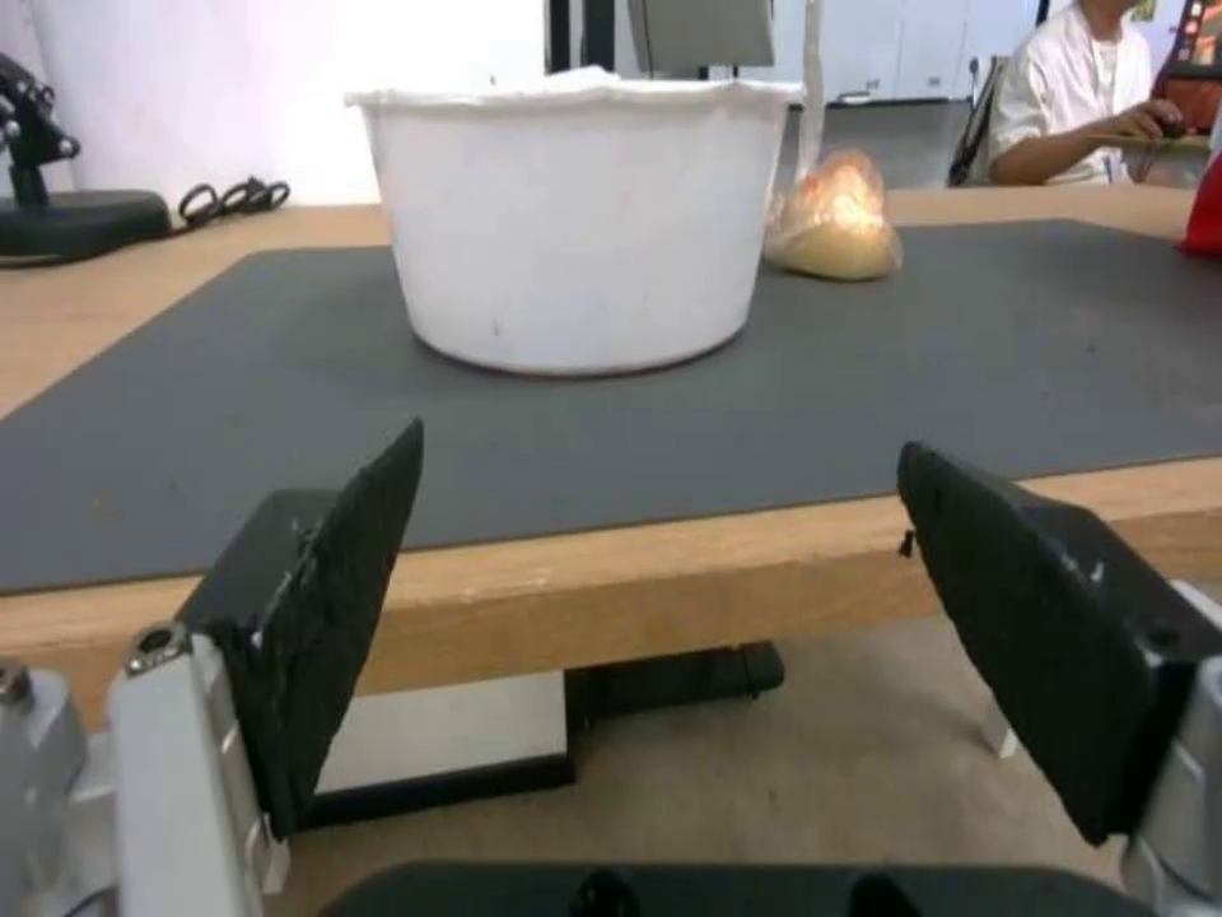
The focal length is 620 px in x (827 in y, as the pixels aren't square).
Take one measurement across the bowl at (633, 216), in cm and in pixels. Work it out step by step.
Physical size ≈ 18.7 cm
Opposite edges: (393, 243), (767, 202)
Size in pixels = √((767 - 393)² + (243 - 202)²) = 376 px
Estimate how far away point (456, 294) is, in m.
0.292
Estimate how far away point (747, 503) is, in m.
0.217
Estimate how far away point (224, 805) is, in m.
0.065
